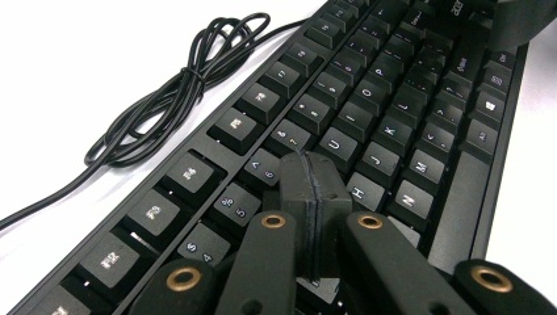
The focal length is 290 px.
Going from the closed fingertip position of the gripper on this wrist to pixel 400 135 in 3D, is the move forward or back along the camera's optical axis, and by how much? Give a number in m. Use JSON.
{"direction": "forward", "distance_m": 0.019}

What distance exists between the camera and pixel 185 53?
17.3 centimetres

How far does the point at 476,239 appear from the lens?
11.6 cm

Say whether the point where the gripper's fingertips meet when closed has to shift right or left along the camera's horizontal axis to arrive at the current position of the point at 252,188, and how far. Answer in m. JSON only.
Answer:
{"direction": "left", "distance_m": 0.020}

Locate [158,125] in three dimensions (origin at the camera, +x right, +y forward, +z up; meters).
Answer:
(-0.056, 0.133, 0.015)

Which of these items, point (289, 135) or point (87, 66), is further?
point (87, 66)

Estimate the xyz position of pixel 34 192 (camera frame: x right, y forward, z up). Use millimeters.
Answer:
(-104, 121, -15)

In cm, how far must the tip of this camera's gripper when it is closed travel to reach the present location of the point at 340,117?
3.8

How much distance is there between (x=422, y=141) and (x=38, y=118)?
0.609ft

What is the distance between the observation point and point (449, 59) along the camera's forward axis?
17.3 centimetres

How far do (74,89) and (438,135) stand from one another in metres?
0.187

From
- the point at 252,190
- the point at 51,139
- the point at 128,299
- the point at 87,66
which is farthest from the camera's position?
the point at 87,66

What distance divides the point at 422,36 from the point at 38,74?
0.222 meters

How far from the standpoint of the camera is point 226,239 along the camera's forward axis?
0.099 meters

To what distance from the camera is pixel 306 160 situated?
9.6 centimetres

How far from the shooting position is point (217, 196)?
0.108 meters

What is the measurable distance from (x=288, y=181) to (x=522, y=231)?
127 mm

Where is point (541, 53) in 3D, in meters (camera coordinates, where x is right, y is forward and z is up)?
(0.192, 0.206, 0.076)

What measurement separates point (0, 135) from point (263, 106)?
123 mm

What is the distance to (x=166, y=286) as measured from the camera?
50 millimetres

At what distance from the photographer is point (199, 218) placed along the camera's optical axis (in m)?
0.104

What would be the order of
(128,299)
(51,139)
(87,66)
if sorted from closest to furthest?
1. (128,299)
2. (51,139)
3. (87,66)

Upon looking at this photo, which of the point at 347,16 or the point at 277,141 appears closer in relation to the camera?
the point at 277,141

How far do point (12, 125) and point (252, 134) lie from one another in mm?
117

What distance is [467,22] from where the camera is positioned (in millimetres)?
193

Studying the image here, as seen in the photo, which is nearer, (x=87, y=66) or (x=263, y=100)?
(x=263, y=100)

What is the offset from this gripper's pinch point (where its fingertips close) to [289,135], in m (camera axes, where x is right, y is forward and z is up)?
(-0.005, 0.010, 0.017)
